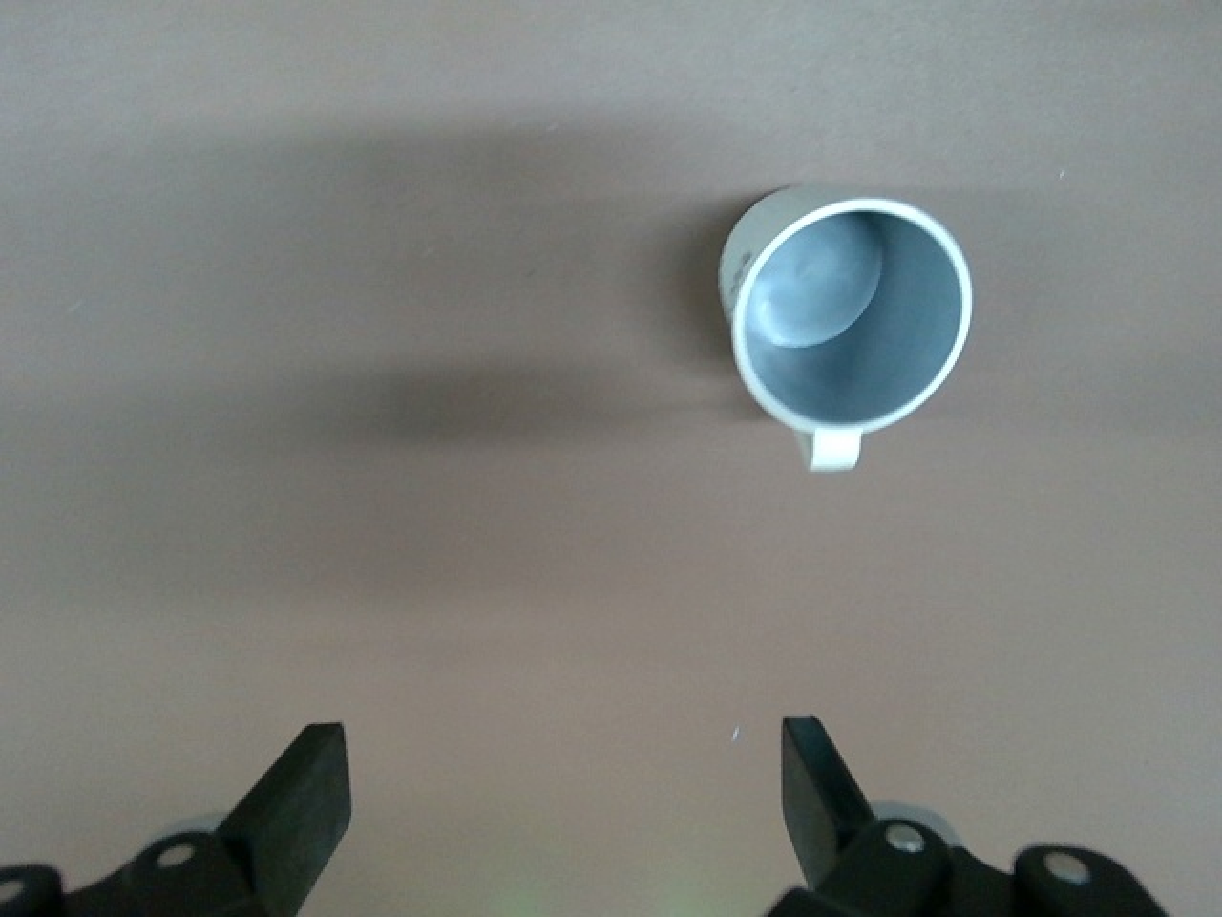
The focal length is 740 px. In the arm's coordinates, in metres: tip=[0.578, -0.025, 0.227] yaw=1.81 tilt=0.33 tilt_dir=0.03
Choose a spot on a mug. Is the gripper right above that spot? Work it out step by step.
Mug: pixel (846, 295)
Where the gripper would land: (620, 386)
Offset right in the image ≈ 0.106 m
Offset up in the image ≈ 0.047 m
Image right, in the arm's axes = (cos(yaw), sin(yaw)) = (cos(1.81), sin(1.81)) = (-0.237, 0.972)
Image up, in the arm's axes = (-sin(yaw), cos(yaw)) = (-0.972, -0.237)
Move = offset right × image right + offset up × image up = 0.106 × (-0.237, 0.972) + 0.047 × (-0.972, -0.237) = (-0.071, 0.092) m
New position = tip + move = (0.578, -0.025) + (-0.071, 0.092) = (0.507, 0.067) m
Distance to move = √((-0.071)² + 0.092²) = 0.116 m
Lined up (within 0.02 m)? 0.116 ≥ 0.02, so no
